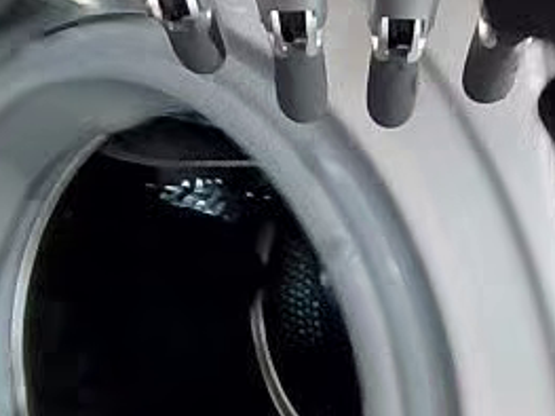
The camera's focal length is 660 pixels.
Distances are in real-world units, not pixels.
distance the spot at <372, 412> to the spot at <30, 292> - 27.1 centimetres
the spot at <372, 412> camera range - 21.6 centimetres
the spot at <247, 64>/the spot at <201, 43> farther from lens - the spot at <247, 64>
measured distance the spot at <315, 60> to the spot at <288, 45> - 0.9 centimetres
